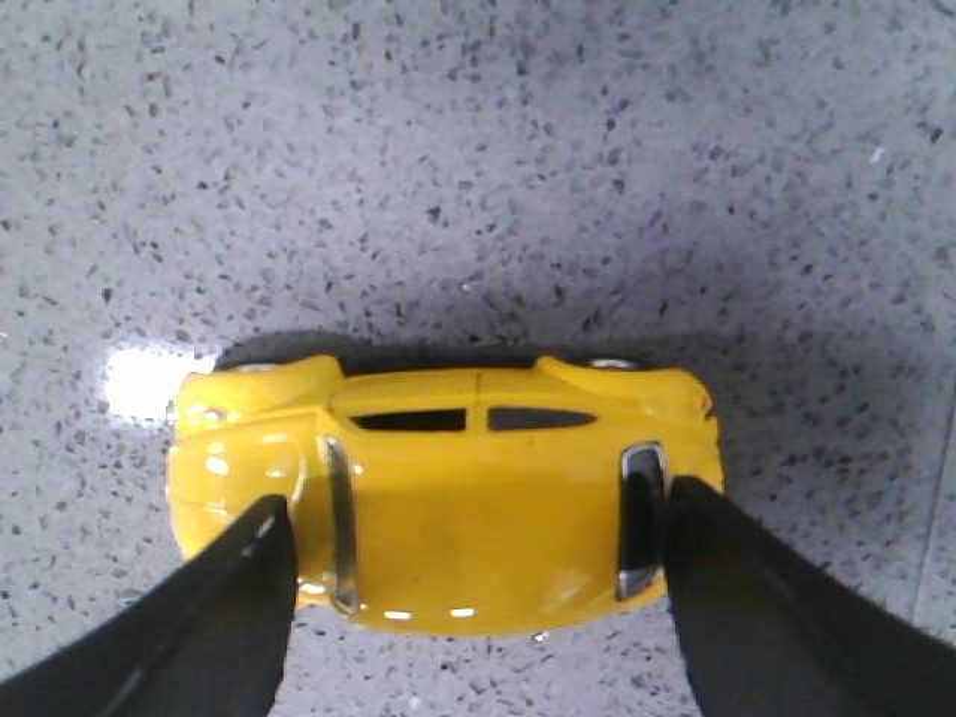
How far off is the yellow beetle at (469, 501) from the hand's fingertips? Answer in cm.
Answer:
0.8 centimetres
